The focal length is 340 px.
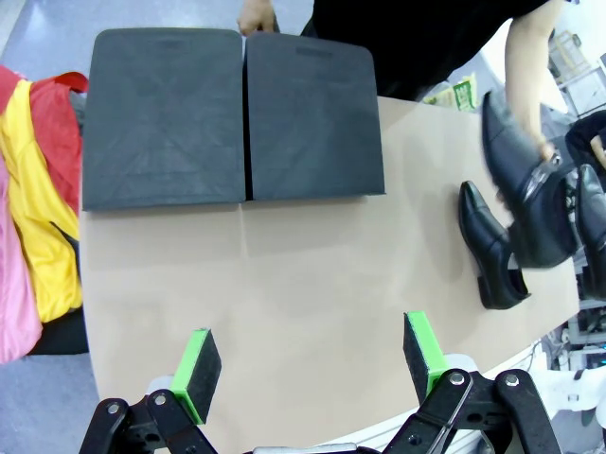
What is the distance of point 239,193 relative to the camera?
0.438 meters

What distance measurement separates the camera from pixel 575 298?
2.622ft

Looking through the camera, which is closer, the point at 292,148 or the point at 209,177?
the point at 209,177

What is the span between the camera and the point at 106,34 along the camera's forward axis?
0.355m

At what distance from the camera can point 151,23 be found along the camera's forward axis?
1.510 m

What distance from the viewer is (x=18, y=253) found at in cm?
65.0

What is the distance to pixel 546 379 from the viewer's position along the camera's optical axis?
2.374ft

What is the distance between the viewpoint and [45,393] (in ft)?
3.285

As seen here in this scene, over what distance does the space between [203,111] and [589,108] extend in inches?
135.39

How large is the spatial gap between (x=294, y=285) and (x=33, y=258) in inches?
27.77

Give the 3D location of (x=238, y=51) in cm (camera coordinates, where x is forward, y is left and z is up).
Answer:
(42.8, 9.3, 25.4)

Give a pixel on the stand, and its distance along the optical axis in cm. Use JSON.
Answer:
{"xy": [237, 113], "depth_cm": 43.2}

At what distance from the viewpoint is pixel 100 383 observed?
0.369 meters

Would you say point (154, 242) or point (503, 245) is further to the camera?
point (503, 245)

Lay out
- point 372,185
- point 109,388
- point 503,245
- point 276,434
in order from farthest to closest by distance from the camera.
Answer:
point 503,245, point 372,185, point 276,434, point 109,388

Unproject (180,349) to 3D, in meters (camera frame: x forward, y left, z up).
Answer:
(0.423, 0.167, -0.157)

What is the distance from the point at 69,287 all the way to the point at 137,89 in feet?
2.048

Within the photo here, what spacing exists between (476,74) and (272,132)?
1.828 m
